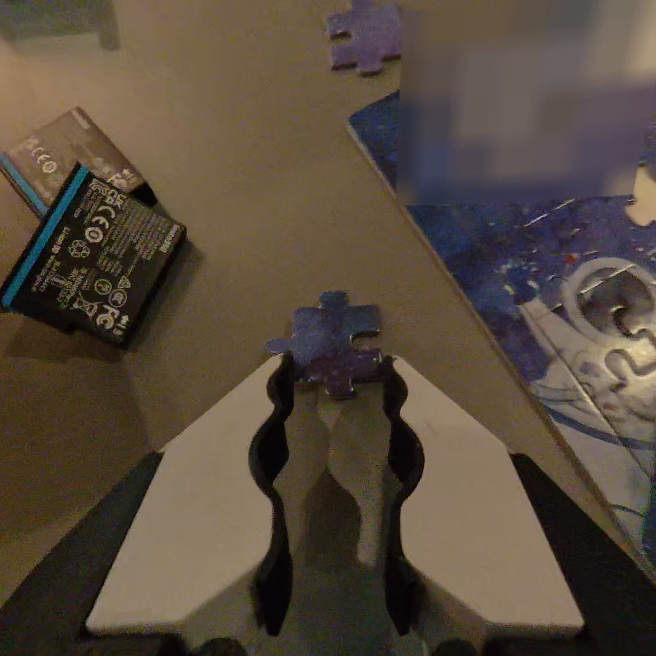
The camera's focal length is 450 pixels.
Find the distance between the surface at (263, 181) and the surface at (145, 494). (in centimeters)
14 cm.
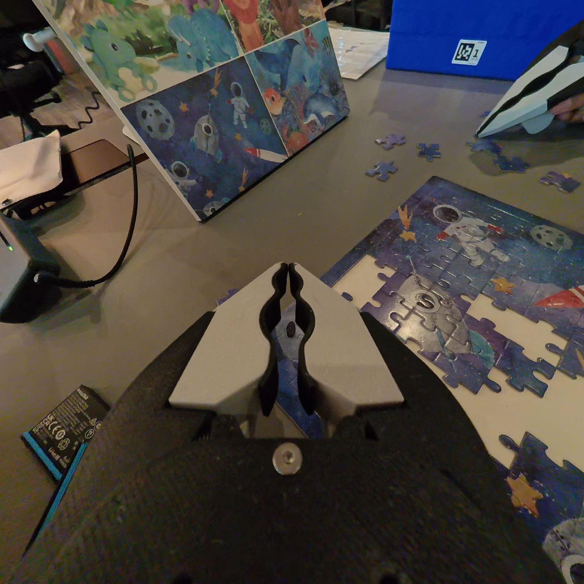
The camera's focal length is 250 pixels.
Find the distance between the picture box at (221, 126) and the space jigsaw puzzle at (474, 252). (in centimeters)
28 cm.
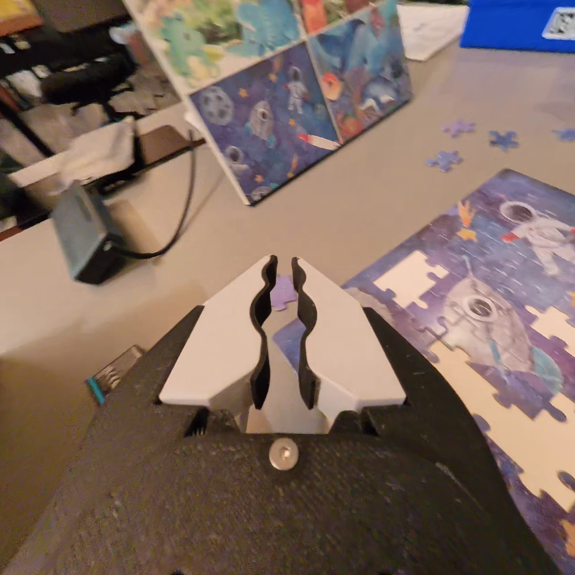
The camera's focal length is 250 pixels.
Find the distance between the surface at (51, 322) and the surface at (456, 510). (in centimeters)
31 cm.
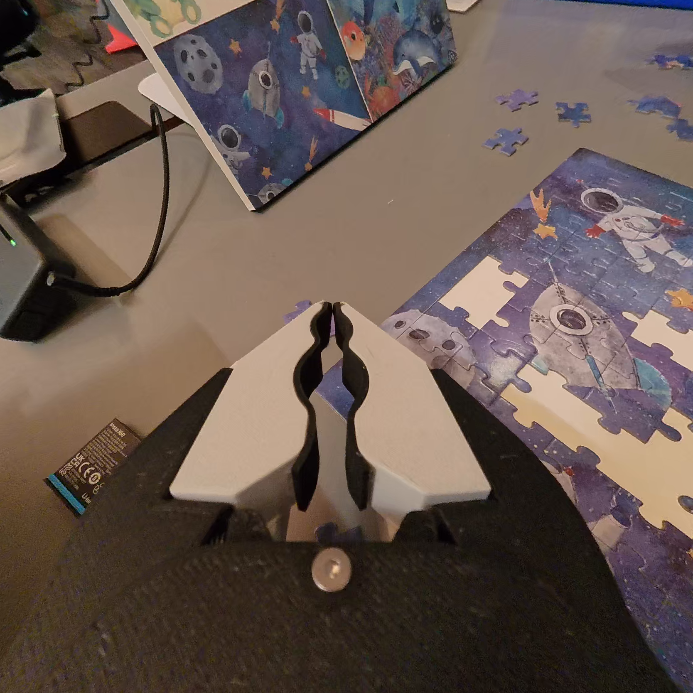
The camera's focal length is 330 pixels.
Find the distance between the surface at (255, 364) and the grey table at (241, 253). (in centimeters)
17 cm.
